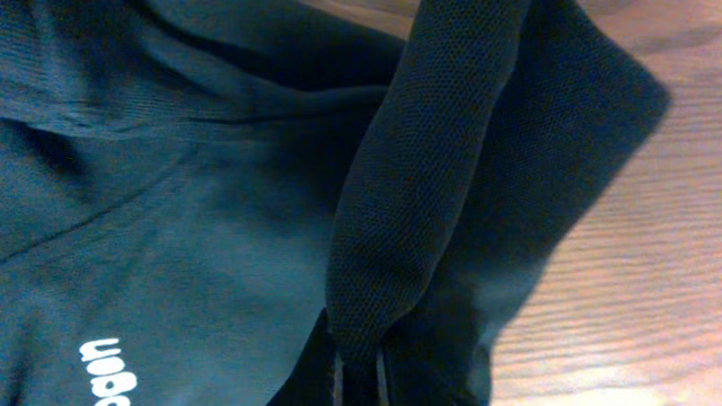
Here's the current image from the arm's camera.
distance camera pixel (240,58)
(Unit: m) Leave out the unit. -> 0.125
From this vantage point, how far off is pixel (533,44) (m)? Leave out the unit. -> 0.140
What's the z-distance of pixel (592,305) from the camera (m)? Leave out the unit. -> 0.187
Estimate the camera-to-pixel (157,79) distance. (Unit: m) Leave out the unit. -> 0.119
